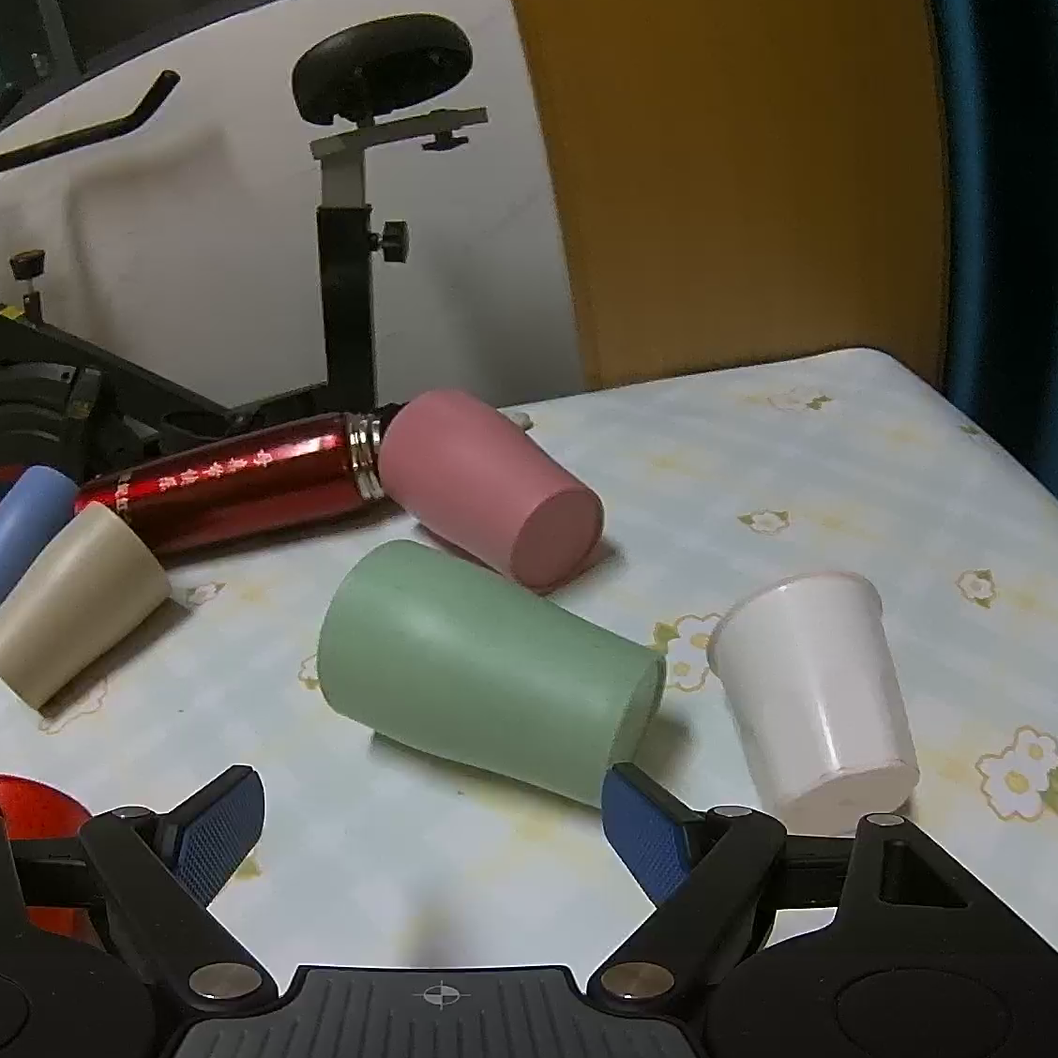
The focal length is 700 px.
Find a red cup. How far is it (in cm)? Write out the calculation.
Location: (457, 461)
Edge pixels: (397, 415), (580, 567)
Span in the image = sqrt((580 - 397)^2 + (567 - 415)^2) = 238 px
Real span: about 11.5 cm
Depth = focal length * real span / span in the image = 700 * 11.5 / 238 = 33.8 cm
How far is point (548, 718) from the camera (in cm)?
20.1
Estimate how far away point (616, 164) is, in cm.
39.5
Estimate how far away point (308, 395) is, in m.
0.855
